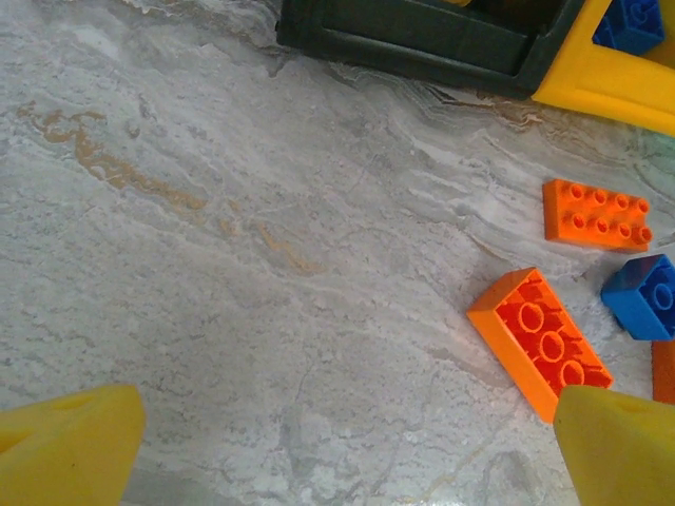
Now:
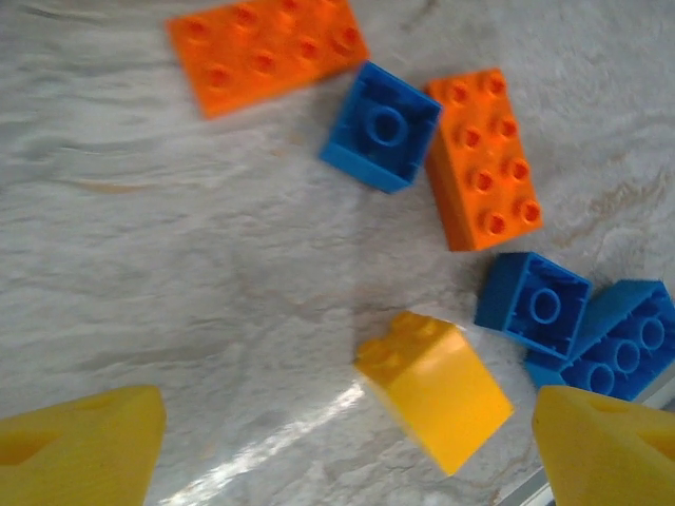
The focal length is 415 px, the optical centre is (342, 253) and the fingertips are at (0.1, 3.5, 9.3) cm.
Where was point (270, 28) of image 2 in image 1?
[608, 209]
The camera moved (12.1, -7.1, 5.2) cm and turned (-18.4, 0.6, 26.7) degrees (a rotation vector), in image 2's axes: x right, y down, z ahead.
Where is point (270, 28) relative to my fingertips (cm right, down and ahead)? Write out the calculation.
In image 1: (608, 209)
Lens distortion: small
Corrected for the turn = (608, 209) rotated by (18.4, -0.6, -26.7) degrees = (552, -67)
Parallax in x = 552 − 270 = 282 px
Pixels from centre = 552 − 342 = 210 px
Depth = (focal length × move right − pixels from centre × move ahead) ÷ parallax = (415 × 12.1 − 210 × 5.2) ÷ 282 = (5021.5 − 1092) ÷ 282 = 3929.5 ÷ 282 = 13.9 cm
Right of the camera = (x − centre x) × depth ÷ focal length = (270 − 342) × 13.9 ÷ 415 = -2.4 cm
Down from the camera = (y − centre y) × depth ÷ focal length = (28 − 253) × 13.9 ÷ 415 = -7.5 cm
Offset = (right, down, depth) − fingertips = (-2.4, -7.5, 13.9) − (0.1, 3.5, 9.3) = (-2.5, -11.0, 4.6) cm
Between the fingers? no
